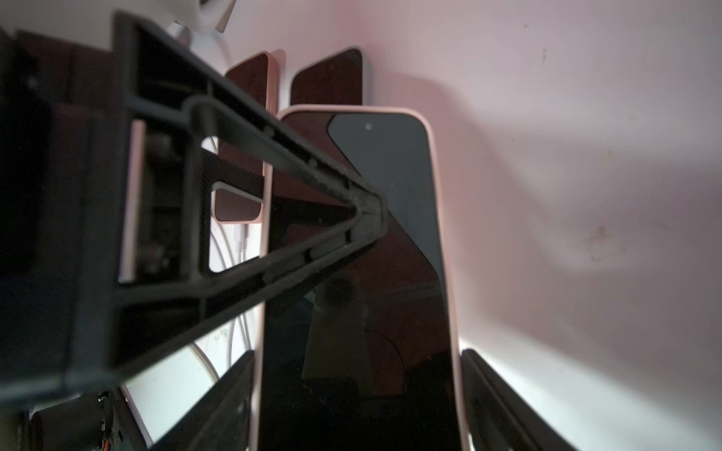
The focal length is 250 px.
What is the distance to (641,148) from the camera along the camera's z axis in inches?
4.52

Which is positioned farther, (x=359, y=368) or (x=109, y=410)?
(x=109, y=410)

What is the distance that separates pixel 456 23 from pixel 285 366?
0.203 metres

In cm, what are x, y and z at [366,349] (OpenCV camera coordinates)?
(0.4, 4.4, 9.3)

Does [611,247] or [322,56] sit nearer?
[611,247]

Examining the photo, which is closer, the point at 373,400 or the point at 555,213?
the point at 373,400

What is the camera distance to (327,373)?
9.2cm

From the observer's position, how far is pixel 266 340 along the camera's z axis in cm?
9.3

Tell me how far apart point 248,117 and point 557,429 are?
18.2 centimetres

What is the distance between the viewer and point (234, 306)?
63mm

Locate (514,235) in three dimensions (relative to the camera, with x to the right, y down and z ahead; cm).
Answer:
(8.6, 0.7, 13.7)

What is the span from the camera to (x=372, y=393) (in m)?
0.091

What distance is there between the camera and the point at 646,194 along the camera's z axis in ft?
0.371

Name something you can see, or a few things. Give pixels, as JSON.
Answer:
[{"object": "pink-cased phone", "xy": [390, 175]}]

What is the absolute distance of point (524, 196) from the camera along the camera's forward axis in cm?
13.6

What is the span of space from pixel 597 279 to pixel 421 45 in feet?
0.535

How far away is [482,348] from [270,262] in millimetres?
128

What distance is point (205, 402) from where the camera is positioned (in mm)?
70
